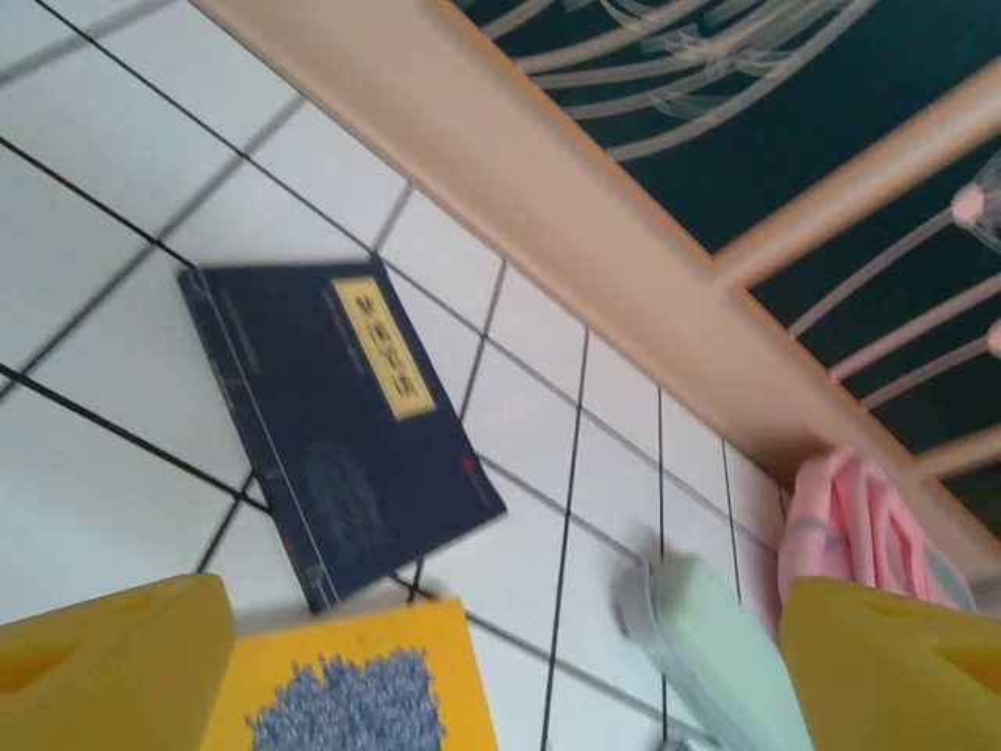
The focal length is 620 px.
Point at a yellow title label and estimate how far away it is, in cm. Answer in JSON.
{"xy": [383, 344], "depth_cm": 36.9}
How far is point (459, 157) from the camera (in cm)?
49.8
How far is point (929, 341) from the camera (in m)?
0.56
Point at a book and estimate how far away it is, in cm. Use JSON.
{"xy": [363, 457], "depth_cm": 32.3}
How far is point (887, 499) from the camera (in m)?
0.59
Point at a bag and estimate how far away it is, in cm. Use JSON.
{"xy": [853, 531], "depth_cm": 54.4}
